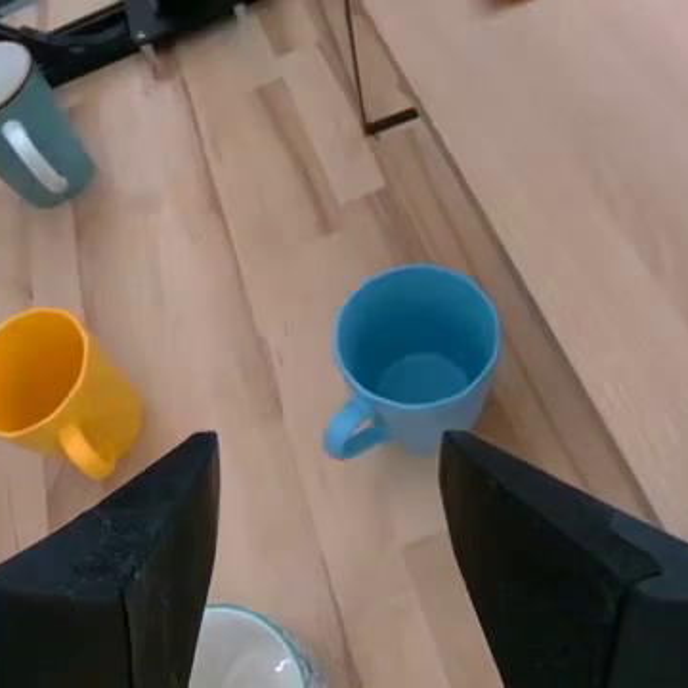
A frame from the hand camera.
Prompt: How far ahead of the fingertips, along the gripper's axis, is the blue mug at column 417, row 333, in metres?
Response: 0.282

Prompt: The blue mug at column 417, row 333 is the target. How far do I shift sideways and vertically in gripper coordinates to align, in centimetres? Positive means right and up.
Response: [8.0, -7.4]

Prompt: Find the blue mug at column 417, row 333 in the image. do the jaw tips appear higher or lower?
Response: lower

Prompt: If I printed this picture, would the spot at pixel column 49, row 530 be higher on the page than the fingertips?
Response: no

